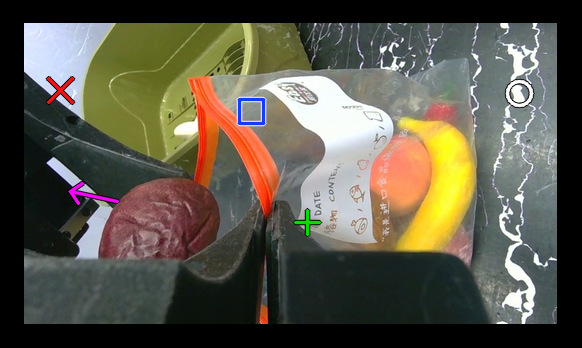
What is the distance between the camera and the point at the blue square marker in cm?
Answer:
Approx. 16.0 centimeters
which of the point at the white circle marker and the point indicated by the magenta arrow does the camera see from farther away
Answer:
The point at the white circle marker
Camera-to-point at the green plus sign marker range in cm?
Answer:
Approx. 15.9 centimeters
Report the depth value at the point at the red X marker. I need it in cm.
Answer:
Approx. 62.5 centimeters
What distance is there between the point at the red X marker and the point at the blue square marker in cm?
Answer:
Approx. 65.8 centimeters
